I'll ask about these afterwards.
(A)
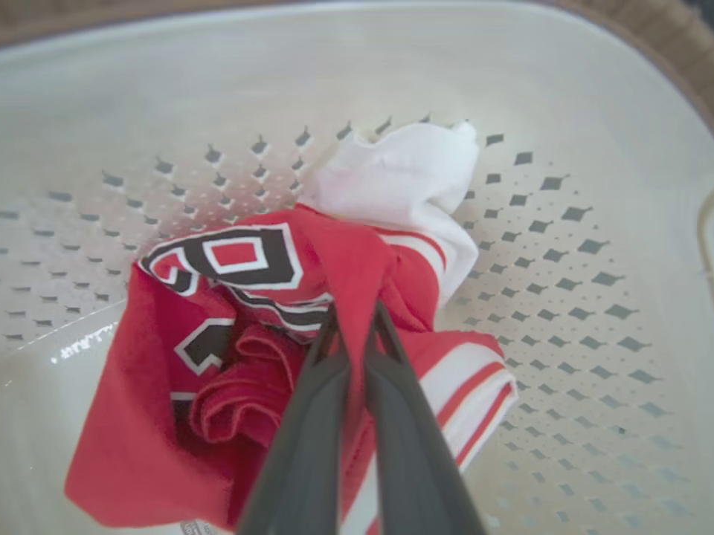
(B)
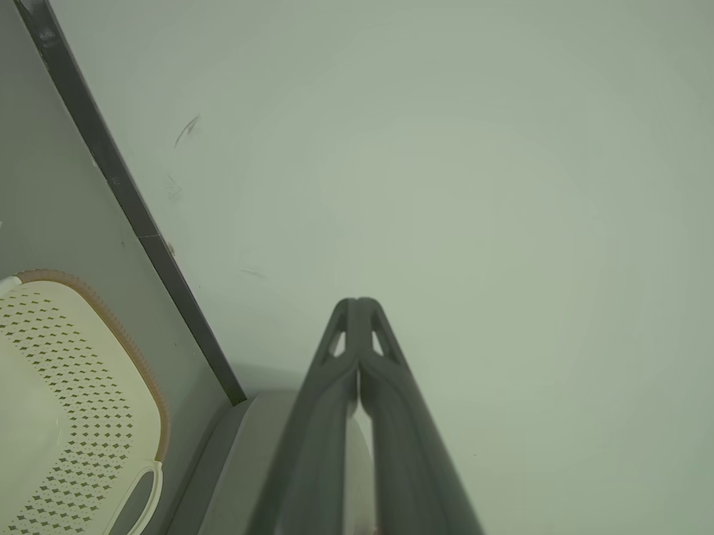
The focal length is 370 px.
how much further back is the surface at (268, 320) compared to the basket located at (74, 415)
Just about 27.3 cm.
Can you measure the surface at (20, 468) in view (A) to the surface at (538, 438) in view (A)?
Roughly 22.7 cm.
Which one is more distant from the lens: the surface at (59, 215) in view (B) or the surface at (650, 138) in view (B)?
Farther: the surface at (59, 215) in view (B)
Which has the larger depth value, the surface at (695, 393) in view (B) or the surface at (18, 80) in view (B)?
The surface at (695, 393) in view (B) is deeper.
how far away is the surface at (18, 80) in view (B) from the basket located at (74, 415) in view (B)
42.6 cm
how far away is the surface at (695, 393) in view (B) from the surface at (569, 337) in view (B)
Roughly 26.2 cm in a straight line.
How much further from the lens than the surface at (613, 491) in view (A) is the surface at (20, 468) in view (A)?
2.2 cm.
